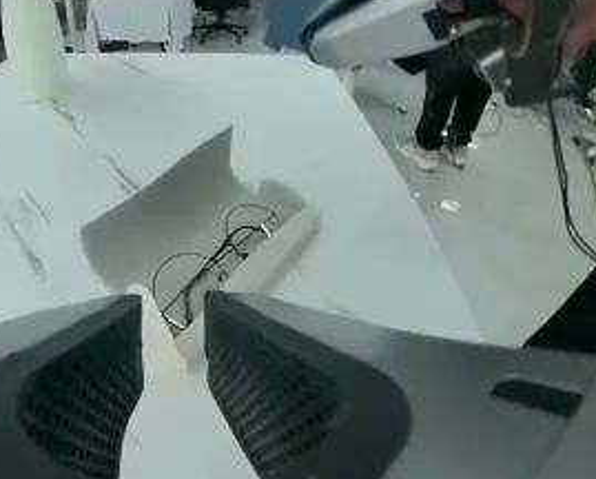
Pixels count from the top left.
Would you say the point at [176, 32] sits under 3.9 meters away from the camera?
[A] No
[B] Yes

B

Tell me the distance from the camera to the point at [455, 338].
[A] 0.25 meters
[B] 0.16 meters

A

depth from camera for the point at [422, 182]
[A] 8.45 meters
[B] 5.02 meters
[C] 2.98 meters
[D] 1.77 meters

D

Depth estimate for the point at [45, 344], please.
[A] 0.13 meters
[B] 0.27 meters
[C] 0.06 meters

C

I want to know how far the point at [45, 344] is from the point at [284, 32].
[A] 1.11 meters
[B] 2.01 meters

B

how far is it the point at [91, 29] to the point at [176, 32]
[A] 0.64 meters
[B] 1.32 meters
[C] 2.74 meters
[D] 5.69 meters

A

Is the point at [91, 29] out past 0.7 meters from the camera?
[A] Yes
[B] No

A

